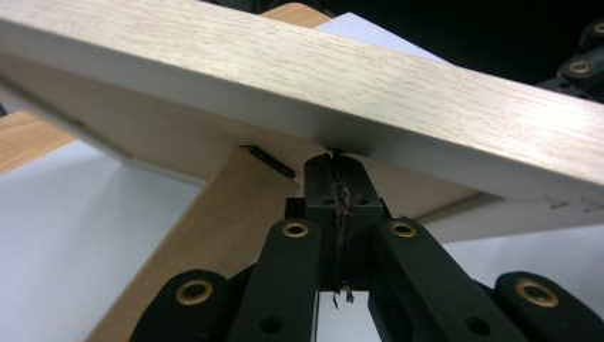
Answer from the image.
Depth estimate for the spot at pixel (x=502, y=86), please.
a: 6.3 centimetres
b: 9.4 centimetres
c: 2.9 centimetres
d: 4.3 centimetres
b: 9.4 centimetres
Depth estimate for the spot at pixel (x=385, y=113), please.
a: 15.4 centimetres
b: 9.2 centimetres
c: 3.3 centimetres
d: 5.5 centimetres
b: 9.2 centimetres
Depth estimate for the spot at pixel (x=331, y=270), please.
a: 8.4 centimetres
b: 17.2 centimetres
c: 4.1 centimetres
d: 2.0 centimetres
a: 8.4 centimetres
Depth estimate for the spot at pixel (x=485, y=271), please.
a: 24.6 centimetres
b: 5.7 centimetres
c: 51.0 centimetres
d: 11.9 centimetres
a: 24.6 centimetres
